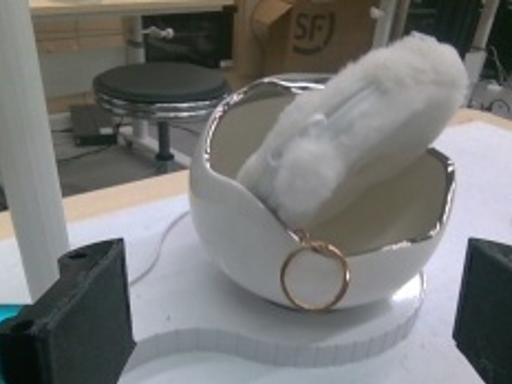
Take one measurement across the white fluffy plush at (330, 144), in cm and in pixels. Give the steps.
Physical span: about 10.6 cm
Endpoints: (255, 193), (460, 63)
Span in the image = sqrt((460 - 255)^2 + (193 - 63)^2) = 243 px
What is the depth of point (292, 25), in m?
2.401
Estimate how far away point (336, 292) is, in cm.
21.3
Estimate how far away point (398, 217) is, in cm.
27.5
